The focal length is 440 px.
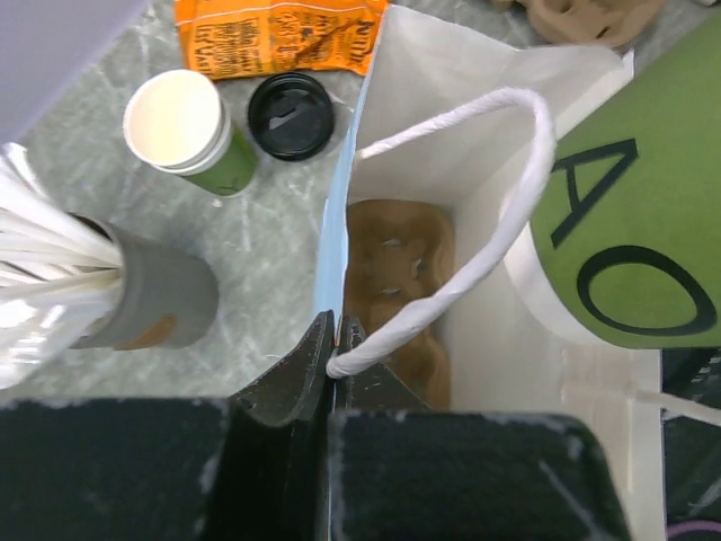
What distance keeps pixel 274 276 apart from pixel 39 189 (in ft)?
0.726

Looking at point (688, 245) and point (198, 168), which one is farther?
point (198, 168)

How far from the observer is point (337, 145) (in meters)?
0.486

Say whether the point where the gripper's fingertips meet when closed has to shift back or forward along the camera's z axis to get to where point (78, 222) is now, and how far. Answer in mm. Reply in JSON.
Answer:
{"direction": "forward", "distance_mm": 191}

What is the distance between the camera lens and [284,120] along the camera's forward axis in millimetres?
478

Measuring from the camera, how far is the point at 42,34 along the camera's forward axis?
1.667 feet

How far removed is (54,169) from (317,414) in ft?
2.021

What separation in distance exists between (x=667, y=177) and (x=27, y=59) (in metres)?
0.663

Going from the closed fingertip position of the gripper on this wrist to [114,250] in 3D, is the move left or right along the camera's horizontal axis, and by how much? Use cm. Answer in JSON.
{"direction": "left", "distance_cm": 19.8}

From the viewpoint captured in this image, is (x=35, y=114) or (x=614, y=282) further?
(x=35, y=114)

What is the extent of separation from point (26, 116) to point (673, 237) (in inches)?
27.57

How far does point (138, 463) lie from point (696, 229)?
0.310 ft

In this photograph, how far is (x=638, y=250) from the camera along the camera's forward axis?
0.303 ft

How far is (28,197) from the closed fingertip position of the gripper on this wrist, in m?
0.285

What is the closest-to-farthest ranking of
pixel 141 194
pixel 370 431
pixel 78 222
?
pixel 370 431 → pixel 78 222 → pixel 141 194

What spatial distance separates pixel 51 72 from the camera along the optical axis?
542 millimetres

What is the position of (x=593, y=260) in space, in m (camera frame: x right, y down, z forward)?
(0.055, -0.003, 0.104)

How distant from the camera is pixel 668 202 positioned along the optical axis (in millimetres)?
84

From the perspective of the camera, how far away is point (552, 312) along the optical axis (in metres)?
0.125

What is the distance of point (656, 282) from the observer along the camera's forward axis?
9.2 cm

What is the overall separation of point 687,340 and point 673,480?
385mm

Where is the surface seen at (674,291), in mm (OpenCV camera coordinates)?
(65, 4, 90)

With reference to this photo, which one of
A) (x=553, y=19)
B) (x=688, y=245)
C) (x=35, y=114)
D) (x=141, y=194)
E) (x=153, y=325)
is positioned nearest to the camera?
(x=688, y=245)

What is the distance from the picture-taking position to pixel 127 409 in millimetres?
34

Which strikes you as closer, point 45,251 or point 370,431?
point 370,431

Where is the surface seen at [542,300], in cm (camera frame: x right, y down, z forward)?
(5.3, 0.8, 12.6)

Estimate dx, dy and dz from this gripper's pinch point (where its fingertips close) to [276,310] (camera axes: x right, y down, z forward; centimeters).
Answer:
(-8.1, 2.2, 31.7)
